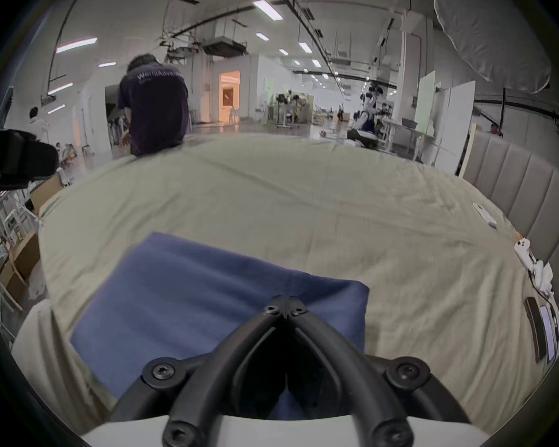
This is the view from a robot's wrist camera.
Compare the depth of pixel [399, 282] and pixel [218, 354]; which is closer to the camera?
It looks like pixel [218, 354] is nearer.

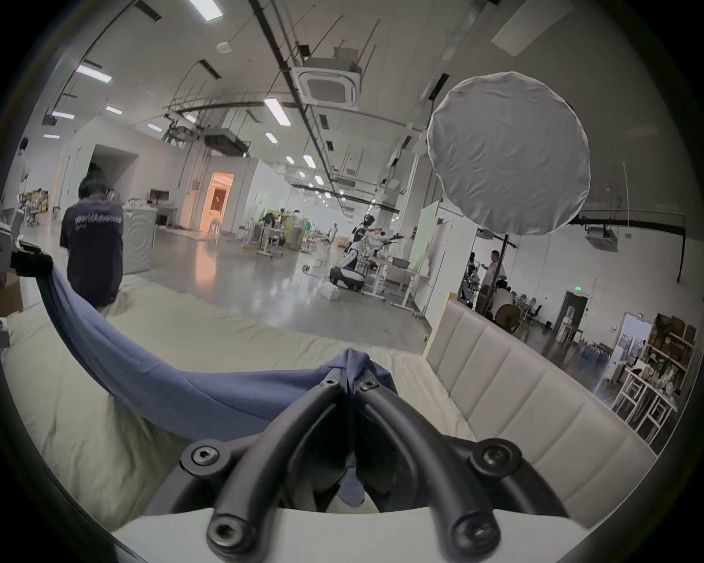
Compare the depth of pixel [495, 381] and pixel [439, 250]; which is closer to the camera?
It looks like pixel [495, 381] is nearer.

